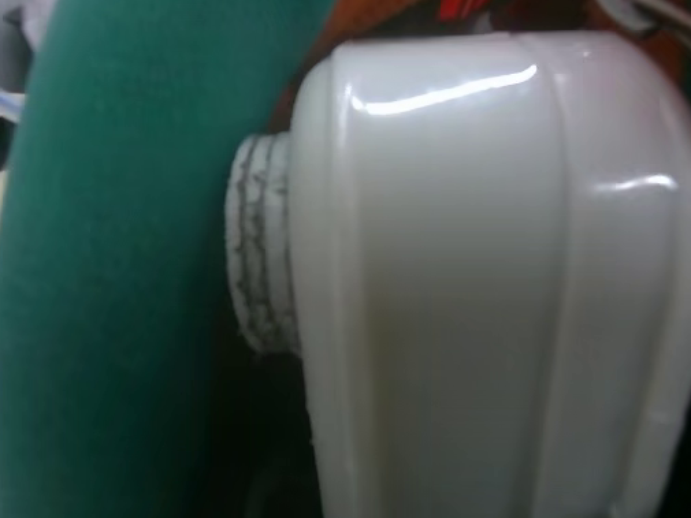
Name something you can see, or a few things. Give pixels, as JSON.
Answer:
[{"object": "glossy white box", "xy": [505, 312]}]

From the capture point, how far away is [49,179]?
0.06 metres

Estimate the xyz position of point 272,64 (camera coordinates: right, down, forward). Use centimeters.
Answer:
(-0.8, -2.2, 6.2)

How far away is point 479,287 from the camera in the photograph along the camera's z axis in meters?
0.06

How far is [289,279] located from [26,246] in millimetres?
29

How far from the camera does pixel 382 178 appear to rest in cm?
5.5

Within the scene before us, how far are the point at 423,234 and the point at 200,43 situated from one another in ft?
0.10

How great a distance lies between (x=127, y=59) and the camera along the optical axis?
2.24 inches

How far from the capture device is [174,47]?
5.8cm

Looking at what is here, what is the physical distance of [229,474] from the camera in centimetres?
6.1

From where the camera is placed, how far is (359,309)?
0.182ft

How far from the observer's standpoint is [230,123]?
61 mm

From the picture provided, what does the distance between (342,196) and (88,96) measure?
2.9 centimetres

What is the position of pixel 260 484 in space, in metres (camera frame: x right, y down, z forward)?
(-0.009, 0.025, 0.058)

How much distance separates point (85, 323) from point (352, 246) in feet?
0.10
